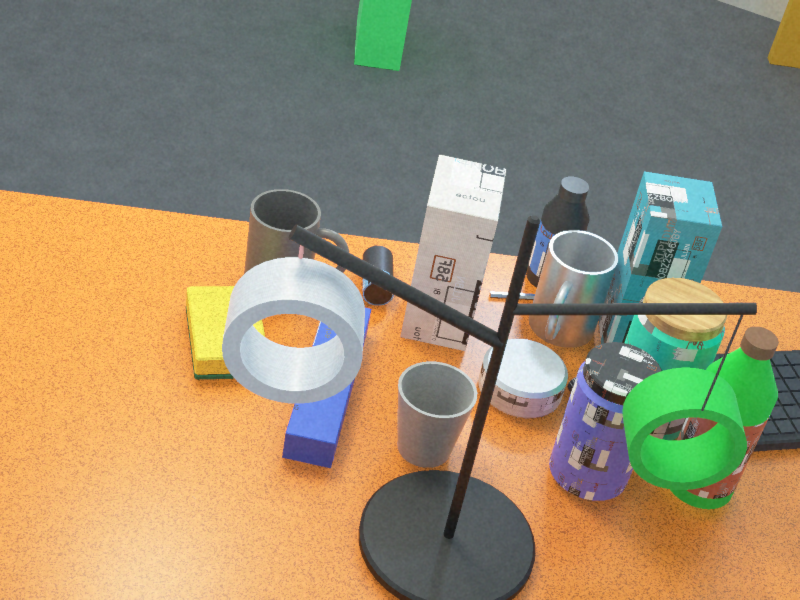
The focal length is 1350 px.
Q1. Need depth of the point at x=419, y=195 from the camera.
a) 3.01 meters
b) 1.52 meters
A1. a

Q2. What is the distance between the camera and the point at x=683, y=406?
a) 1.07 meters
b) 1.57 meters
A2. a

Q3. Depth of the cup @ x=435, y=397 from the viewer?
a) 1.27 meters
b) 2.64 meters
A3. a

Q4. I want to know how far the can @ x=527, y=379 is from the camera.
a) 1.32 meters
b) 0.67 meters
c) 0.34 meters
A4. a

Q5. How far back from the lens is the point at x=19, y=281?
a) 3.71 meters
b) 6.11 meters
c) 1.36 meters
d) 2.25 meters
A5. c

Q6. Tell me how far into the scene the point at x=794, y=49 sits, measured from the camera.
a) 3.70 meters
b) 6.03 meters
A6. a

